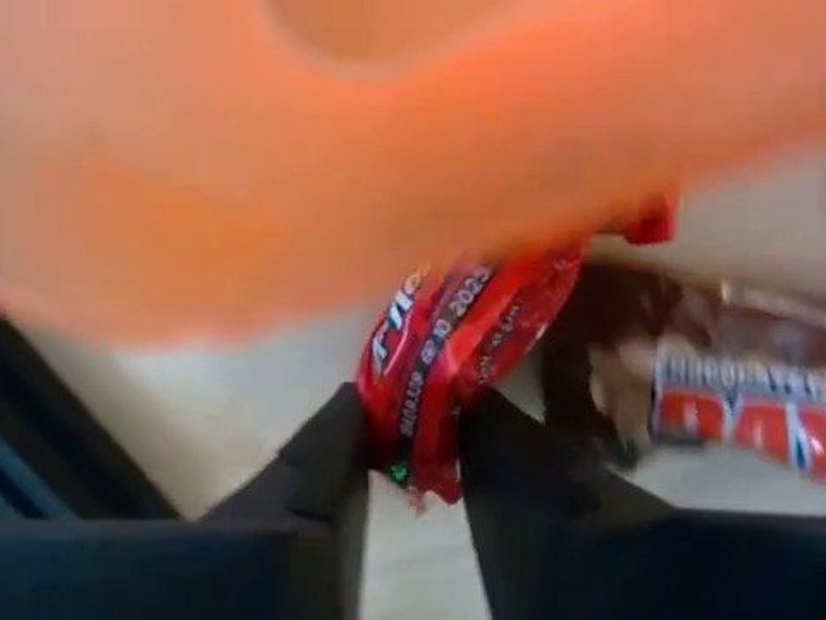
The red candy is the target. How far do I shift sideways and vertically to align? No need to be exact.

Right: 0 centimetres, then up: 2 centimetres

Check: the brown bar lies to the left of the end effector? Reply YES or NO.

NO

